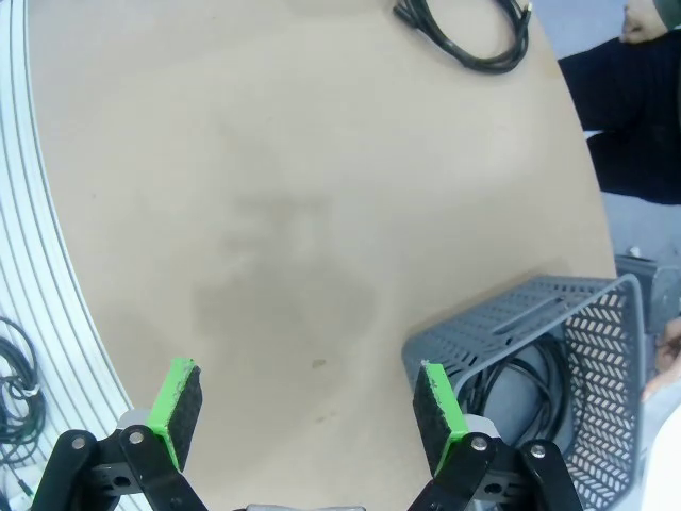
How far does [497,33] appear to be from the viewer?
0.371 metres

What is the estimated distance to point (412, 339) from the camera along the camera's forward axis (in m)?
0.368

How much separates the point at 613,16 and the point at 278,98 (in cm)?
227.3

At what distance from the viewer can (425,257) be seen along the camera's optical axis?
0.371m

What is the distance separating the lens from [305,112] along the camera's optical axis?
33.7 centimetres

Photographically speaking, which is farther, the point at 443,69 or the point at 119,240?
the point at 443,69

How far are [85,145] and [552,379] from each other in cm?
56.4

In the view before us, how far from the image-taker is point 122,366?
1.048 feet

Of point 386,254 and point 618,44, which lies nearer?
point 386,254

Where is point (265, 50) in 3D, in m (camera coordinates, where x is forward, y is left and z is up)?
(0.324, 0.071, 0.204)

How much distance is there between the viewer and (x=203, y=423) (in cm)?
33.9

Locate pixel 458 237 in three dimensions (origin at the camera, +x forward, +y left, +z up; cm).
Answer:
(37.6, -11.8, 2.7)

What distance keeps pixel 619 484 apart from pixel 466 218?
0.399 meters

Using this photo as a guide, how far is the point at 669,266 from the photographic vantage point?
1.089m

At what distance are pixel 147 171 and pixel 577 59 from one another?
86.5cm

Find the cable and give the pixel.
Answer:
(492, 64)

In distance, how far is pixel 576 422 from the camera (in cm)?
42.4

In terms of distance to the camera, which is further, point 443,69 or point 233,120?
point 443,69
